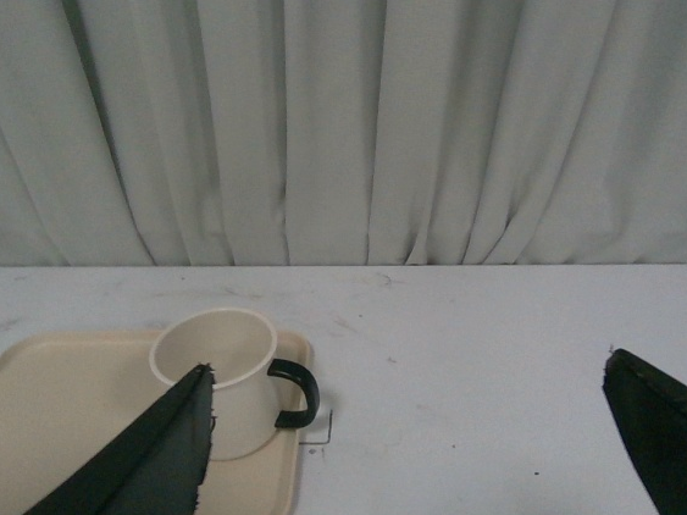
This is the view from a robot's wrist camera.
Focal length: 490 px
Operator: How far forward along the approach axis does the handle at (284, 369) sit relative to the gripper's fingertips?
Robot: 19.8 centimeters
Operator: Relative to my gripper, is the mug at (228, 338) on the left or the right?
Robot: left
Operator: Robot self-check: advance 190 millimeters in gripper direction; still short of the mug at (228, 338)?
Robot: yes
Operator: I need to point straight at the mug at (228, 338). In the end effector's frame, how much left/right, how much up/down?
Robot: left: 11.4 centimeters; down: 20.2 centimeters
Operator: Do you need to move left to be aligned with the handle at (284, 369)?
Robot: yes
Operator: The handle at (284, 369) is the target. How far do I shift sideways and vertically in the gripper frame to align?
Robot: left: 5.7 centimeters; down: 18.4 centimeters
